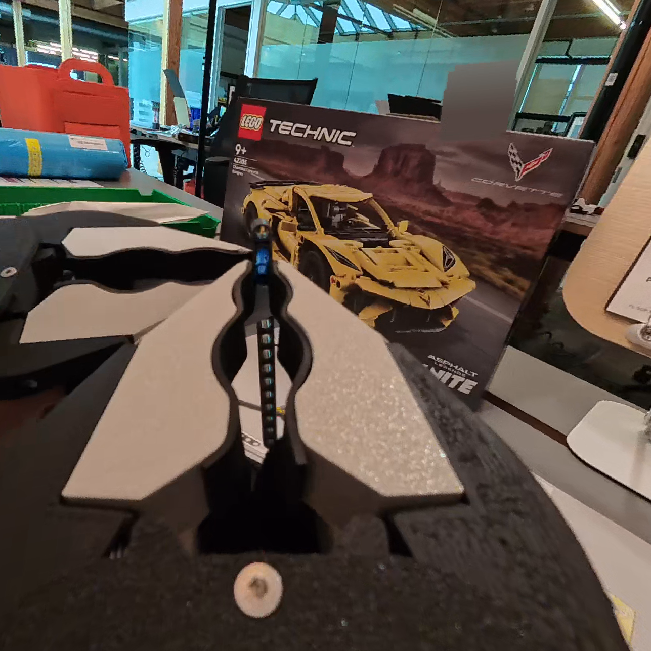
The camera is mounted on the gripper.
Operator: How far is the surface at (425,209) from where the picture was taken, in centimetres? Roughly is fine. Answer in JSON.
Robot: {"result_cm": 42}
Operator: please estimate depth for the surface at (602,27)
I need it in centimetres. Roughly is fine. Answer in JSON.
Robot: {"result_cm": 356}
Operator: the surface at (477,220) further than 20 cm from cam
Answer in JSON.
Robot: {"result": true}
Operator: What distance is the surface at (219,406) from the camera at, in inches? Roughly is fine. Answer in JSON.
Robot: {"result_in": 3}
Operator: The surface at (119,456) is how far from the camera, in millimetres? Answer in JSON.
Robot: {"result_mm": 67}
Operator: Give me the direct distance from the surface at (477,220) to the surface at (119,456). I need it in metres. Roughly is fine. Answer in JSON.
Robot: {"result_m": 0.39}
